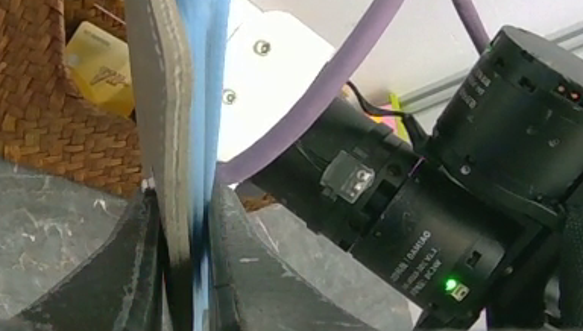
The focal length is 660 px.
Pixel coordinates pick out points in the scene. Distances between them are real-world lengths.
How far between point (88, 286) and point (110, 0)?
0.344 metres

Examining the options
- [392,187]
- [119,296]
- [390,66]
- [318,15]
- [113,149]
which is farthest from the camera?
[390,66]

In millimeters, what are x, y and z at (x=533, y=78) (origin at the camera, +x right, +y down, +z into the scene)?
(83, -31, 242)

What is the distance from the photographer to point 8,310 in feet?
1.116

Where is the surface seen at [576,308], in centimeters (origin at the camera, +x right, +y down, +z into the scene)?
(10.1, 5.1, 25.7)

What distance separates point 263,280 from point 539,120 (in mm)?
179

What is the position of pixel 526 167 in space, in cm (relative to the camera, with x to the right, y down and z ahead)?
(8.4, 0.0, 25.4)

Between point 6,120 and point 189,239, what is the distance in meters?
0.274

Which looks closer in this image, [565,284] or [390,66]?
[565,284]

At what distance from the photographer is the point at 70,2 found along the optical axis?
1.290ft

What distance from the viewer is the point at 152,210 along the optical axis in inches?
4.92

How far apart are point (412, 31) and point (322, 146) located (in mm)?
700

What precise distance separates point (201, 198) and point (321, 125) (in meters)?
0.175

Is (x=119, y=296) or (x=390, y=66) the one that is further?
(x=390, y=66)

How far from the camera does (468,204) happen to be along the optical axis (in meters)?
0.274

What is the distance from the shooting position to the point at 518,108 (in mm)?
246

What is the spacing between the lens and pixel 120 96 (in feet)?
1.539

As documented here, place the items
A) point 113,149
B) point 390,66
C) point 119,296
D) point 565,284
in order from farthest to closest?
point 390,66, point 113,149, point 565,284, point 119,296

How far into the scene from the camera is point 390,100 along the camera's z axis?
42.19 inches

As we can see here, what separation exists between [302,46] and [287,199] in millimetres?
92

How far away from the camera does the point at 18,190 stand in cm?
37.4

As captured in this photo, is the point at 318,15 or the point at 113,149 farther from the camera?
the point at 318,15

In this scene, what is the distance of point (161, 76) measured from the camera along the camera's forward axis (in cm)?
9.7
